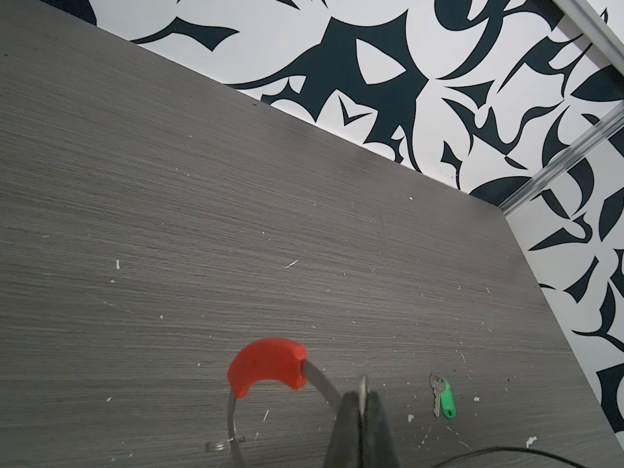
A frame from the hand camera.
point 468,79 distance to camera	61.6 cm
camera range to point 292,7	53.2 cm
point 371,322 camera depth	42.9 cm
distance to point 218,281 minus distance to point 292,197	-13.0 cm
